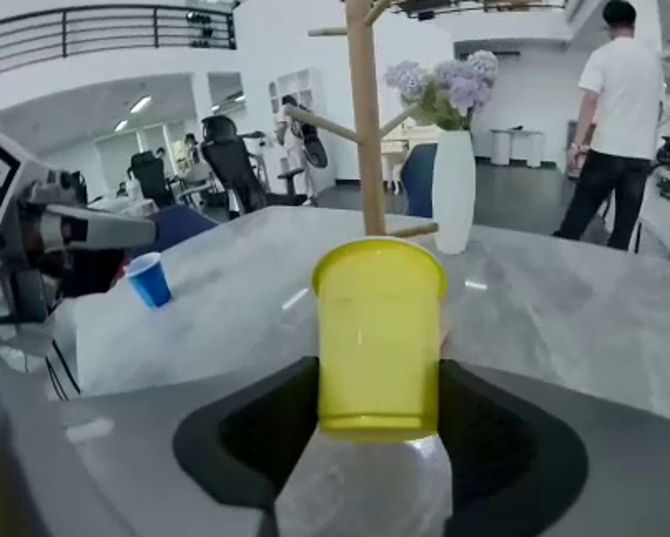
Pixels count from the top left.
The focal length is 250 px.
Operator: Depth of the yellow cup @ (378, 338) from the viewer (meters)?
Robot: 0.091 m.
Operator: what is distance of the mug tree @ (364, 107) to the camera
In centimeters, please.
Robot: 17.6 cm.
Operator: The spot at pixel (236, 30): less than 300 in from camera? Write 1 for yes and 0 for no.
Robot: 1
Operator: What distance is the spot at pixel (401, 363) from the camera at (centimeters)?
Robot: 8.6 cm.
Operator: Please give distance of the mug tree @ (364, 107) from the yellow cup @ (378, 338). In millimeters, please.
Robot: 177 mm.
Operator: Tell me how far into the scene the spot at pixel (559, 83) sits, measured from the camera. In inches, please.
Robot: 96.8 in.
